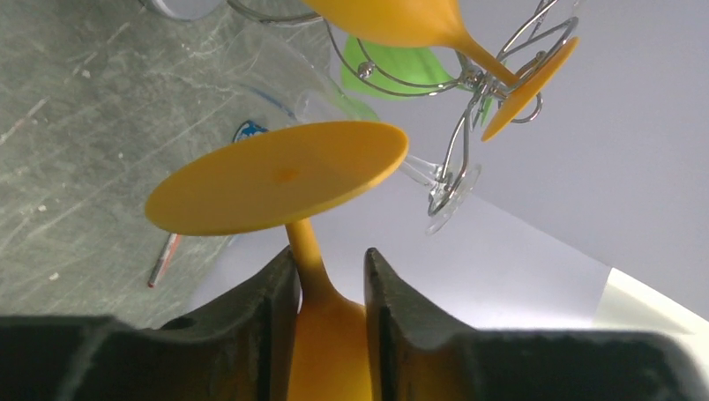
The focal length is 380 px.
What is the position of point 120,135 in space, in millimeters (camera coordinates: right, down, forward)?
(-260, -72, 416)

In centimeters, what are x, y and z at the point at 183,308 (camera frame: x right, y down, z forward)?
(-37.9, 24.1, 83.3)

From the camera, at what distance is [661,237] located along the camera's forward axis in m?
0.817

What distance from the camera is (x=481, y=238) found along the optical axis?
0.998 meters

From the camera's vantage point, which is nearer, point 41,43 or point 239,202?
point 239,202

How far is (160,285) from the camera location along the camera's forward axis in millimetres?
676

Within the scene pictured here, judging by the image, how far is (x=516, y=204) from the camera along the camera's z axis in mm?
986

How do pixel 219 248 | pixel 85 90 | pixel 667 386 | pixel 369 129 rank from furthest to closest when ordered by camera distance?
pixel 219 248 > pixel 85 90 > pixel 369 129 > pixel 667 386

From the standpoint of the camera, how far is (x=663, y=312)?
1.008 meters

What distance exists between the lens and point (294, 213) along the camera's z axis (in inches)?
3.74

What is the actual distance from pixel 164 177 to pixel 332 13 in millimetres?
400

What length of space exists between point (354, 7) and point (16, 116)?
29.2 cm

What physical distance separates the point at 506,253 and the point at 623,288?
0.347 metres

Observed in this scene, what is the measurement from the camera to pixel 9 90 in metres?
0.289

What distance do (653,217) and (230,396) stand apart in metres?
0.959

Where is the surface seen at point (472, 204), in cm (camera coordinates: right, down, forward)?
(31.7, 1.2, 103.2)

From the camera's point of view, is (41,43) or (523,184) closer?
(41,43)

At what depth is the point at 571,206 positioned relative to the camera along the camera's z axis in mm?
881

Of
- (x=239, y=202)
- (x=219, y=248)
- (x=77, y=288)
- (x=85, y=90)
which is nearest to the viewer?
(x=239, y=202)

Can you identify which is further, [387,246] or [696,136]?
[387,246]

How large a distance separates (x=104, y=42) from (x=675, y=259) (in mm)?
1113

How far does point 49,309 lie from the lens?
0.448 m

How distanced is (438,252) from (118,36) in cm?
81.5
